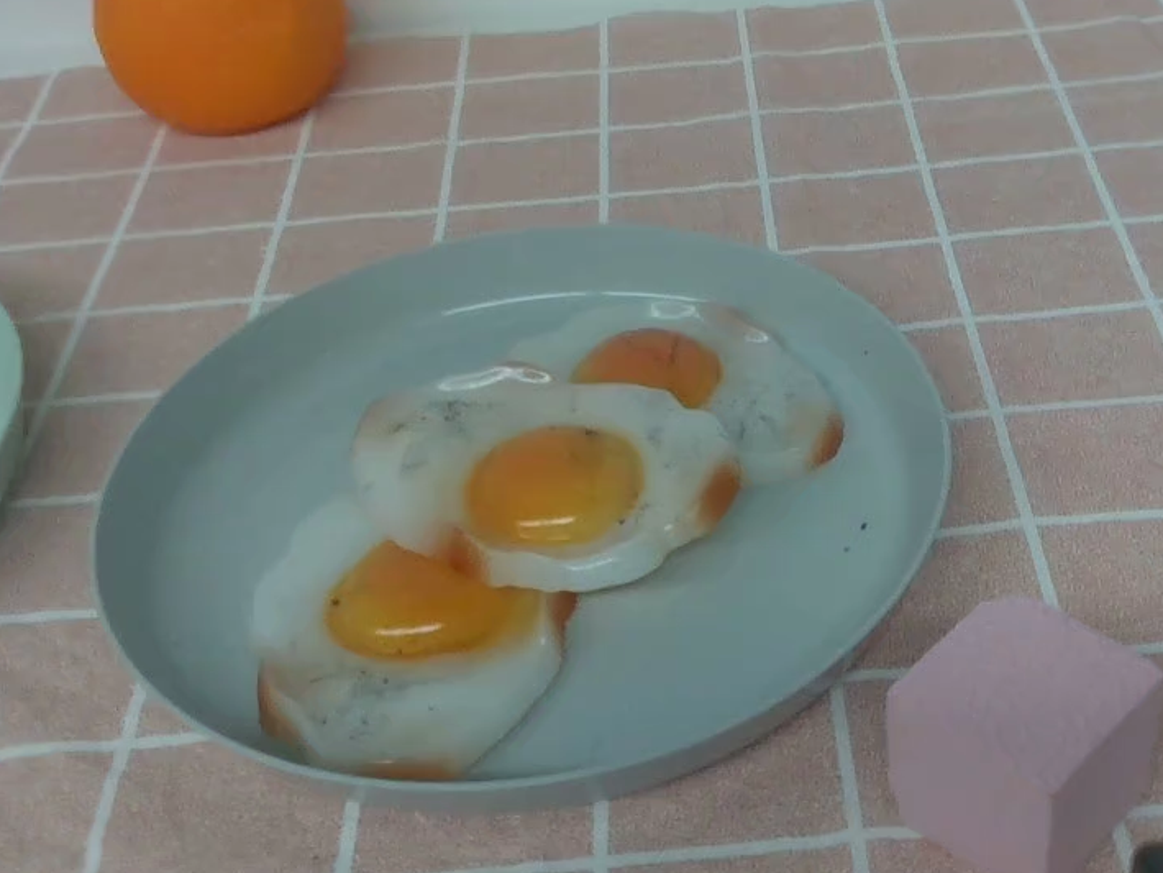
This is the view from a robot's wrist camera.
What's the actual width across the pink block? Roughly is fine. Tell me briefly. To fit around the pink block, the fingers should spread 47 mm.
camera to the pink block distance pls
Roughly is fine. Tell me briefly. The pink block lies at roughly 246 mm from the camera.
